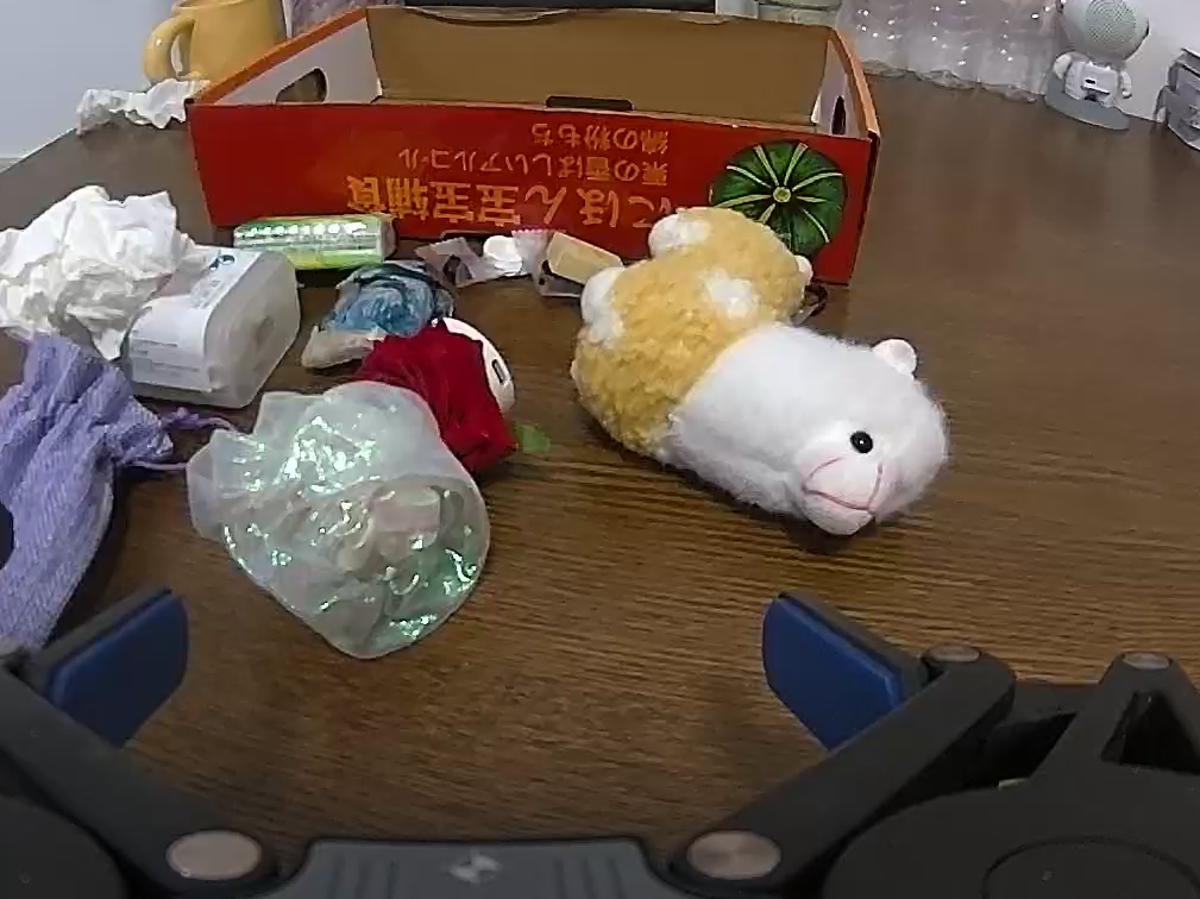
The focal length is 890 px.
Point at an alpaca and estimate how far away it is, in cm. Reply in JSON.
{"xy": [762, 387], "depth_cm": 24.3}
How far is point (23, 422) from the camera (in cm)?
26.6
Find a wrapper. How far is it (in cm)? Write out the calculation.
Pixel: (346, 517)
Endpoints: (269, 595), (431, 414)
Size in the image = √((431 − 269)² + (595 − 414)²) = 243 px
Physical size ≈ 6.0 cm
Distance from the camera = focal length × physical size / size in the image = 890 × 6.0 / 243 = 22.0 cm
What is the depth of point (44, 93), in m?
1.032
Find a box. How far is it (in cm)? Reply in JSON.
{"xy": [536, 149], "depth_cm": 37.8}
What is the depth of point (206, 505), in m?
0.218
